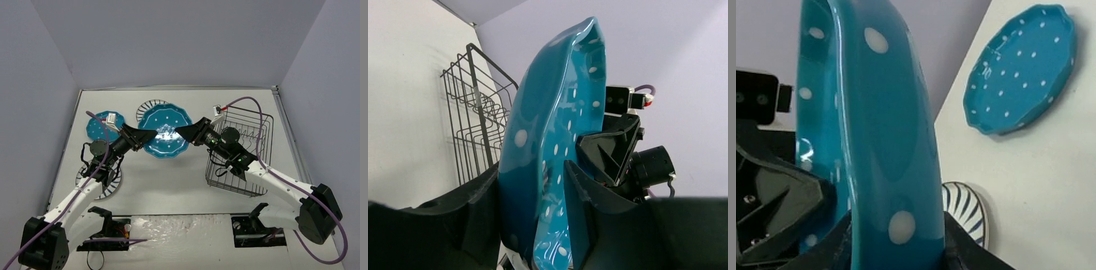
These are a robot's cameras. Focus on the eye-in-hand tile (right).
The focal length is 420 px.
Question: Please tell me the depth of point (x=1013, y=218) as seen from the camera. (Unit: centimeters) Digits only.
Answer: 49.7

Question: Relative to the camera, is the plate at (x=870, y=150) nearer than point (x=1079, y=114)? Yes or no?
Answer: yes

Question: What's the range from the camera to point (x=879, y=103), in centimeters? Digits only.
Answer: 10.4

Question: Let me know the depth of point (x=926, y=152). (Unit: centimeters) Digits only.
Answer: 10.6

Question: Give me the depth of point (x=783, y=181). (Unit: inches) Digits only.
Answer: 9.1

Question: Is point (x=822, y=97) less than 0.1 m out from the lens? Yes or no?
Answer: no

